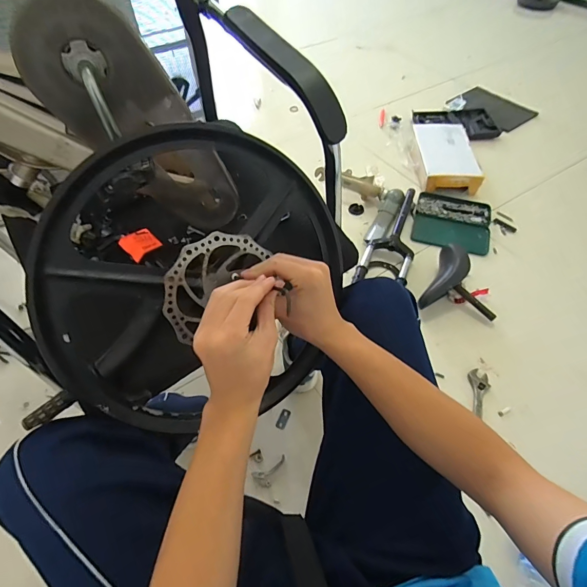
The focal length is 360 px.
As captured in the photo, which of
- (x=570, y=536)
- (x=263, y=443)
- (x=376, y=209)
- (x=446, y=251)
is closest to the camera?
(x=570, y=536)

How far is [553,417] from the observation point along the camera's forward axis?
861mm

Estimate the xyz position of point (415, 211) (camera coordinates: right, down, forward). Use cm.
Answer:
(42.9, -28.8, 126.1)

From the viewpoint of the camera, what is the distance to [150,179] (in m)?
0.429

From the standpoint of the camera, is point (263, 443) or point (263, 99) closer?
point (263, 443)

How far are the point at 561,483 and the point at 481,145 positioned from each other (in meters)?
1.384

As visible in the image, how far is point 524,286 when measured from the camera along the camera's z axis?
1.106 metres

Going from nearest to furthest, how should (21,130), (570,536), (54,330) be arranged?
(570,536)
(54,330)
(21,130)

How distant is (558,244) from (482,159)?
743 mm

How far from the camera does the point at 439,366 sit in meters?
0.919

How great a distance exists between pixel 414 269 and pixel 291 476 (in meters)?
0.695

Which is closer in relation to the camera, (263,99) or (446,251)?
(446,251)

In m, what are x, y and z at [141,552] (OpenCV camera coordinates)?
(-0.147, 0.251, 0.347)

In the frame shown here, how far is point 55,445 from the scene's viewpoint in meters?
0.358

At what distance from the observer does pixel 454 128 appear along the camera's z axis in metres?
1.422

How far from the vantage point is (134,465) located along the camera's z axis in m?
0.379

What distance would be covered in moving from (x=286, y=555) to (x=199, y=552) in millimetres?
185

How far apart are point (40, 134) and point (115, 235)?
0.528 ft

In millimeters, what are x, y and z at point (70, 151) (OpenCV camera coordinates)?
(-300, -191, 482)

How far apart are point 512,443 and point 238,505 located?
0.767m

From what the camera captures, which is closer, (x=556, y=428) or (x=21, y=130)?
(x=21, y=130)

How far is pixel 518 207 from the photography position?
121.1 cm

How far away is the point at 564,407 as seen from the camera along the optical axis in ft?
2.873
